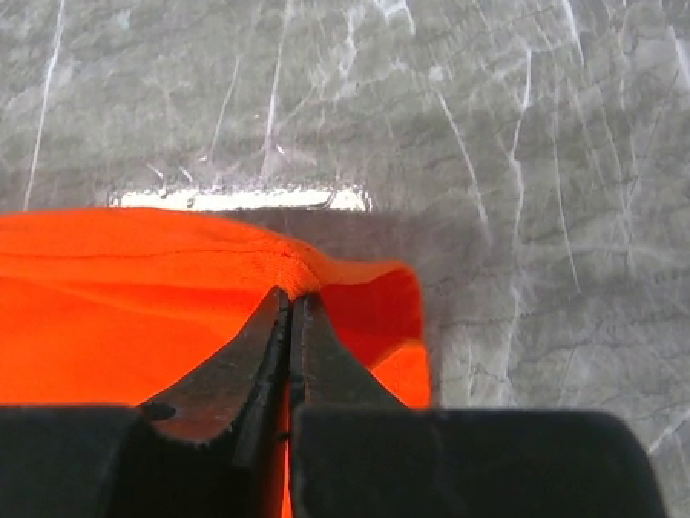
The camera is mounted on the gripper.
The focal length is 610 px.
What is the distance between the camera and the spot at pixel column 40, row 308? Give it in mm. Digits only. 265
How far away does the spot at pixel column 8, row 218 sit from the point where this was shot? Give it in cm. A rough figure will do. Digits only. 28
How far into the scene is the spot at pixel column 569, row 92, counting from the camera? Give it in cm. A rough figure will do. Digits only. 20
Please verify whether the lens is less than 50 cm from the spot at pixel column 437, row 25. yes
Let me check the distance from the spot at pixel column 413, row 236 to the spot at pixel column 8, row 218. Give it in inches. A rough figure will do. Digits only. 8
